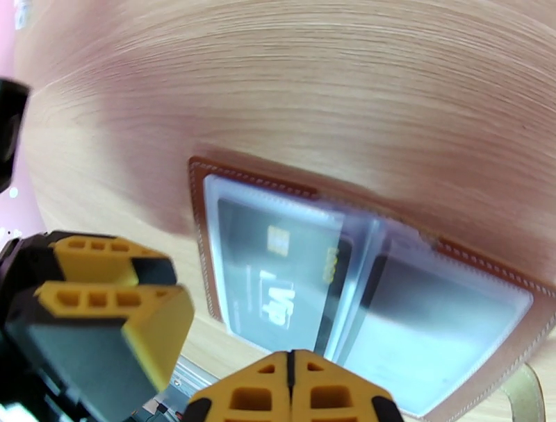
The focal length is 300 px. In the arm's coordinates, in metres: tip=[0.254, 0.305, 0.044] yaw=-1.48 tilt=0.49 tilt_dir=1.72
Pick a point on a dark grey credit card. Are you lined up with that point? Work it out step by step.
Dark grey credit card: at (284, 264)
Going straight down, the gripper lands at: (327, 309)
Offset right in the picture ≈ -0.020 m
Offset up in the picture ≈ 0.016 m
Picture right, in the arm's axes = (cos(yaw), sin(yaw)) = (cos(-1.48), sin(-1.48)) = (0.091, -0.996)
Picture up, in the arm's axes = (-sin(yaw), cos(yaw)) = (0.996, 0.091)
Move = offset right × picture right + offset up × picture up = -0.020 × (0.091, -0.996) + 0.016 × (0.996, 0.091) = (0.014, 0.021) m
Goal = tip + move = (0.254, 0.305) + (0.014, 0.021) = (0.268, 0.326) m
Length of the move = √(0.014² + 0.021²) = 0.025 m
Lined up (within 0.02 m)? 0.025 ≥ 0.02, so no
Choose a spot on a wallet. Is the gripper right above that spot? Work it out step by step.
Wallet: at (309, 262)
Going straight down, the gripper lands at: (327, 309)
Offset right in the picture ≈ -0.009 m
Offset up in the picture ≈ 0.021 m
Picture right, in the arm's axes = (cos(yaw), sin(yaw)) = (cos(-1.48), sin(-1.48)) = (0.091, -0.996)
Picture up, in the arm's axes = (-sin(yaw), cos(yaw)) = (0.996, 0.091)
Move = offset right × picture right + offset up × picture up = -0.009 × (0.091, -0.996) + 0.021 × (0.996, 0.091) = (0.020, 0.011) m
Goal = tip + move = (0.254, 0.305) + (0.020, 0.011) = (0.274, 0.316) m
Length of the move = √(0.020² + 0.011²) = 0.023 m
Lined up (within 0.02 m)? 0.023 ≥ 0.02, so no
